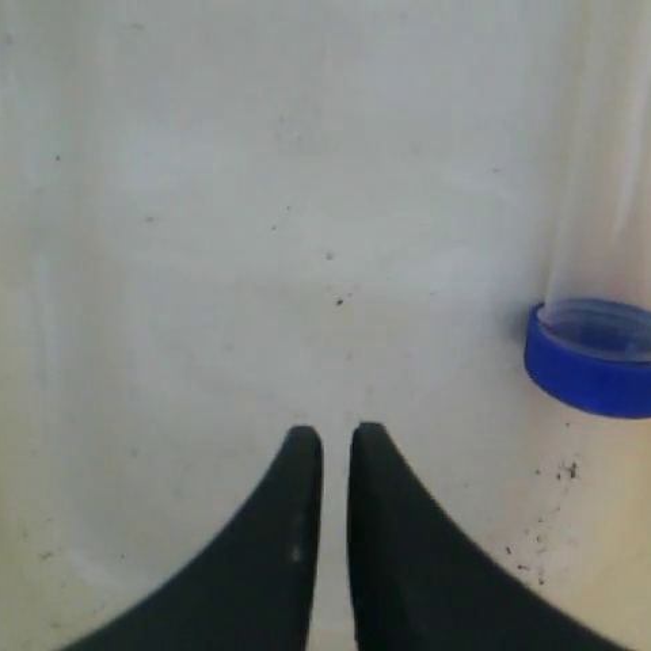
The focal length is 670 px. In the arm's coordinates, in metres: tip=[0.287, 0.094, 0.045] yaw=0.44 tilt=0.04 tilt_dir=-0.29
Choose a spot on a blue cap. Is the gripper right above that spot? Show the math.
Blue cap: pixel (606, 387)
Where the gripper would land: (331, 360)
Offset right in the picture ≈ 0.054 m
Offset up in the picture ≈ 0.009 m (measured in the arm's xy plane; from this camera angle, the point appears below the landing spot)
Picture right, in the arm's axes = (cos(yaw), sin(yaw)) = (cos(0.44), sin(0.44)) = (0.905, 0.426)
Picture up, in the arm's axes = (-sin(yaw), cos(yaw)) = (-0.426, 0.905)
Move = offset right × picture right + offset up × picture up = 0.054 × (0.905, 0.426) + 0.009 × (-0.426, 0.905) = (0.045, 0.031) m
Target = tip + move = (0.287, 0.094) + (0.045, 0.031) = (0.332, 0.125) m
Length of the move = √(0.045² + 0.031²) = 0.055 m
Lined up (within 0.02 m)? 0.055 ≥ 0.02, so no
